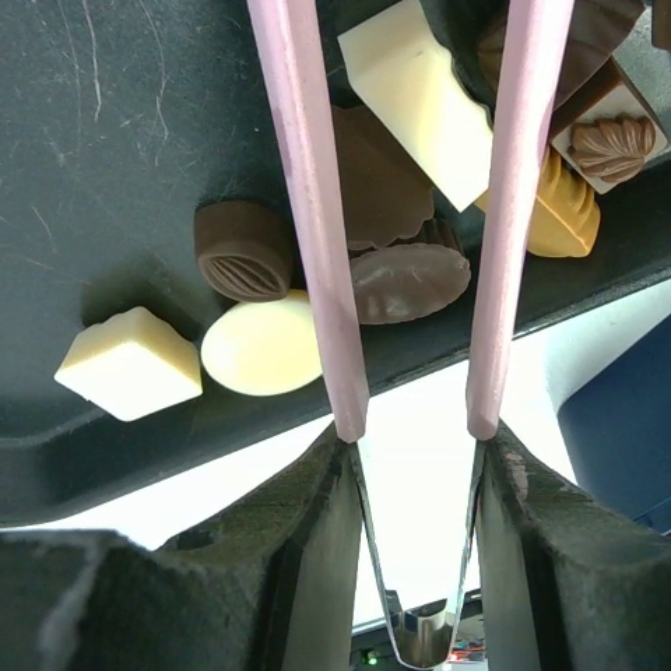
<question>Where's the dark tray at (39, 126) relative to the claw, left or right?</question>
<answer>left</answer>
<question>From where this photo was taken, how far away is the dark tray at (39, 126)?</question>
<answer>11.8 cm</answer>
